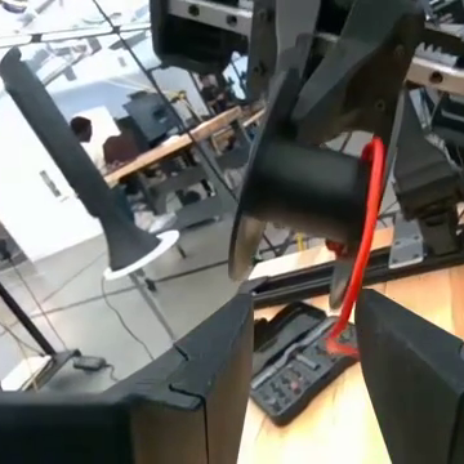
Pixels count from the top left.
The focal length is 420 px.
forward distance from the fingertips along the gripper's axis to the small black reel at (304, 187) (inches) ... 2
